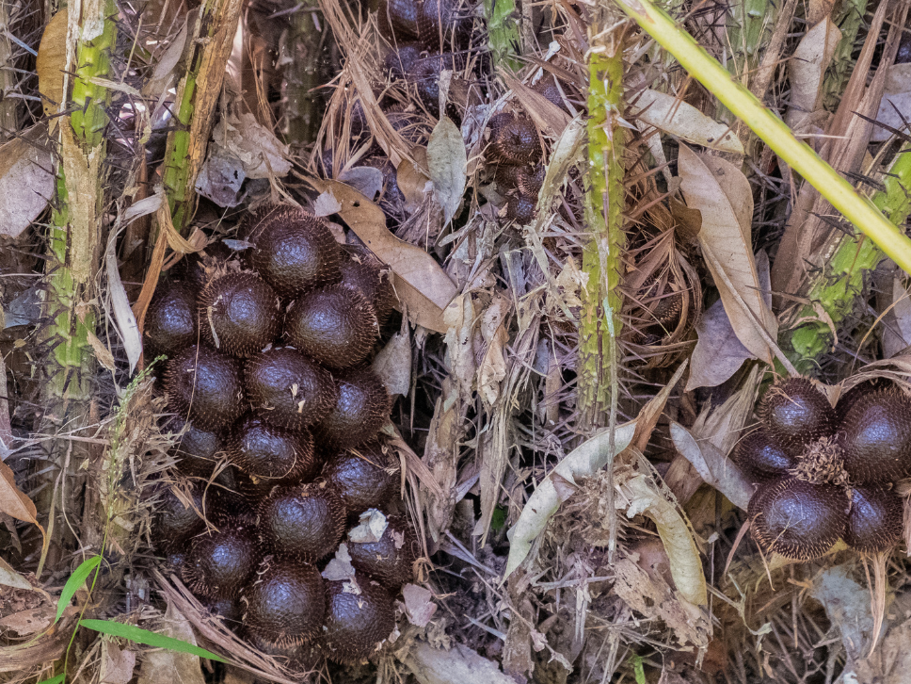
Query: What depth would a depth sensor at the camera report for the green grass blade at (149, 638)?
A: 29 inches B: 49 inches
Result: A
Query: Wider than 0.81 inches? I mean the green grass blade at (149, 638).
A: Yes B: No
Result: B
Query: What distance separates the dry curled leaf at (728, 245) from the camera?
A: 17 inches B: 52 inches C: 30 inches D: 10 inches
Result: C
Query: In three-dimensional space, how far apart are the green grass blade at (149, 638) and the dry curled leaf at (728, 245)?
A: 16 inches B: 2 inches C: 4 inches D: 8 inches
Result: A
Query: How big is the green grass blade at (149, 638) along its longest side?
A: 7 inches B: 4 inches
Result: B
